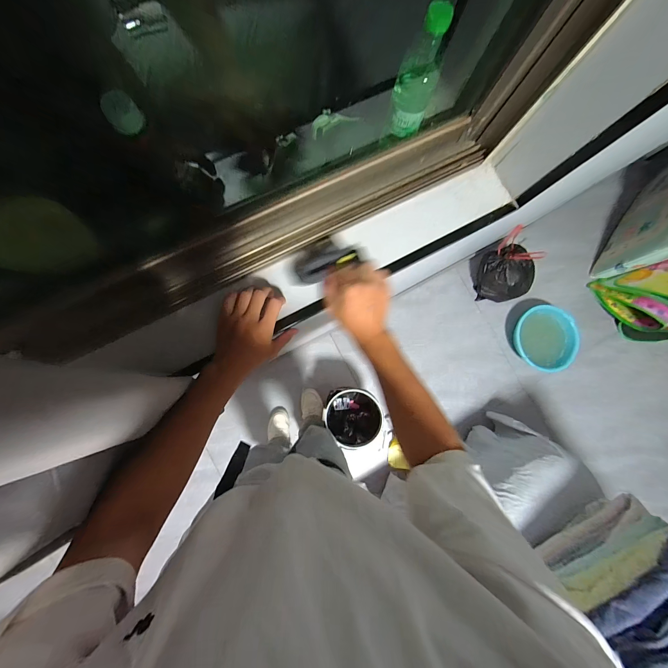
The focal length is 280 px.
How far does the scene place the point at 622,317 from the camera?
5.681 ft

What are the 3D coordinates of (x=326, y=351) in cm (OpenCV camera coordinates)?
(-3.7, 8.8, 145.8)

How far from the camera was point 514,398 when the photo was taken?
1618 mm

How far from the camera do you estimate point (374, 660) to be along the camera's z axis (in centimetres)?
16.5

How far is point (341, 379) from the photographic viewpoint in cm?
144.5

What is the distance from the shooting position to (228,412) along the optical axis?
144.0cm

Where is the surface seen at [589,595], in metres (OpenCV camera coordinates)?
(0.717, 0.734, 0.792)

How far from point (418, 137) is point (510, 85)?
15.2 cm

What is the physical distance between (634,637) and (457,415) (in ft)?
2.863

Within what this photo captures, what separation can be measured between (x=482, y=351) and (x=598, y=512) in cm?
80.5

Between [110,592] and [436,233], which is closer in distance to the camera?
[110,592]

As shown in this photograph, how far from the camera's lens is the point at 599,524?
0.955m

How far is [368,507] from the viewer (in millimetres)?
306

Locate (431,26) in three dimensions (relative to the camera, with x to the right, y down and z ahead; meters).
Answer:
(0.123, -0.388, 0.357)

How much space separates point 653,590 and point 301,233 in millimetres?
1246

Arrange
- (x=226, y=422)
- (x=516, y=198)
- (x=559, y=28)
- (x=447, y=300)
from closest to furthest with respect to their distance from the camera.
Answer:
(x=559, y=28) < (x=516, y=198) < (x=226, y=422) < (x=447, y=300)

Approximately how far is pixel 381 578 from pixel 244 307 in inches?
14.38

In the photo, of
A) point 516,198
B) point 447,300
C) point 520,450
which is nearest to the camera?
point 516,198

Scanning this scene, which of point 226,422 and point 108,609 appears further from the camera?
point 226,422

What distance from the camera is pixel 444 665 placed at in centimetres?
16.3

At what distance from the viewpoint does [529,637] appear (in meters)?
0.167

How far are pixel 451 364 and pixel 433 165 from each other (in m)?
1.227

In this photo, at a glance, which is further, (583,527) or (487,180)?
(583,527)
